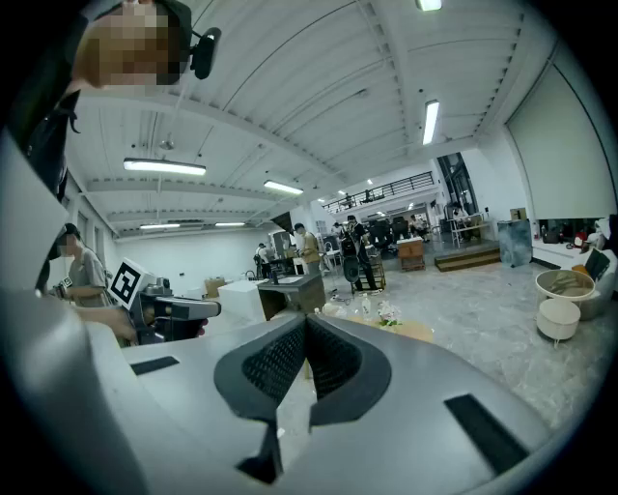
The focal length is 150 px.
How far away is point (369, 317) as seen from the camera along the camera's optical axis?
1.048 metres

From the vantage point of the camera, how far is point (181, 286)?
4.199 meters

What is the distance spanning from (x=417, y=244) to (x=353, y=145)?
2558 mm

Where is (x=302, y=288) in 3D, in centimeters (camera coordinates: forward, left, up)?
(152.2, 6.1, -47.4)

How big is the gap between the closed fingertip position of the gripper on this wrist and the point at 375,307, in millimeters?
2335

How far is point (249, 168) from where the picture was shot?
2.628 meters

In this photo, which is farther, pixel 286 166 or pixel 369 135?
pixel 286 166

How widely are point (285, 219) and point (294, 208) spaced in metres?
0.557

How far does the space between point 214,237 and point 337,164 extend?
203.79 inches

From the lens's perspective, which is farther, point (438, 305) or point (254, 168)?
point (254, 168)

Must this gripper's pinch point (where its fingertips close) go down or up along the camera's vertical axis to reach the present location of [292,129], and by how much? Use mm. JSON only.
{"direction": "up", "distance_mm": 1784}

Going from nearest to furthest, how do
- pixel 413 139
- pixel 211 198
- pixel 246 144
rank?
pixel 246 144
pixel 413 139
pixel 211 198

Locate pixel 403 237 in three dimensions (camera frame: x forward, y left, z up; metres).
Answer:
(3.730, -2.701, 0.201)

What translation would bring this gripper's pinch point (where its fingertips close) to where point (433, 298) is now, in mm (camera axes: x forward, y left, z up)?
(1567, -1826, -733)

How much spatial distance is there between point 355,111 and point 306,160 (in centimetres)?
117.8

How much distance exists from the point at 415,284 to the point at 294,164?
3.393 m

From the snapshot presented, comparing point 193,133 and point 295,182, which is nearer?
point 193,133

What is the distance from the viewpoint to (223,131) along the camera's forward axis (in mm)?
1536

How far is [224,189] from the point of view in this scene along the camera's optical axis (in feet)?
10.013

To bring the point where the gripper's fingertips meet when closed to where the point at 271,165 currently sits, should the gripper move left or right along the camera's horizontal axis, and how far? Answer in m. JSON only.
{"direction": "left", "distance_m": 0.742}

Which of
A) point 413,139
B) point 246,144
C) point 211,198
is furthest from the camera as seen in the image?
point 211,198

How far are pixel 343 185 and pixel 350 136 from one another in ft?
6.607

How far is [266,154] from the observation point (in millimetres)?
2323

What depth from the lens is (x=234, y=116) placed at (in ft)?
4.425

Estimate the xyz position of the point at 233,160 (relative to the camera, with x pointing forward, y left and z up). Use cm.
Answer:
(221.4, 133.6, 150.0)

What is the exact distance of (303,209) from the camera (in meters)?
4.885

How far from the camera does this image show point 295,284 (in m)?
1.582
